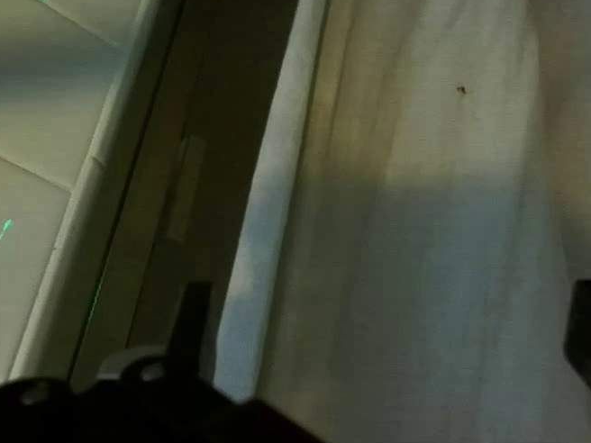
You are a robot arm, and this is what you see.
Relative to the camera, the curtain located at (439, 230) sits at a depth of 15.3 inches.
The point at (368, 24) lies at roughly 17.1 inches from the camera.
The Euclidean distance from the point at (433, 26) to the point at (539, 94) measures 3.6 inches.
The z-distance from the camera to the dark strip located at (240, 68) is 24.1 inches.
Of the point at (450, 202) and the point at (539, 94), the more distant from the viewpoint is the point at (539, 94).
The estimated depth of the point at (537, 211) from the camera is 16.5 inches.
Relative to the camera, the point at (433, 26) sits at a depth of 19.2 inches.
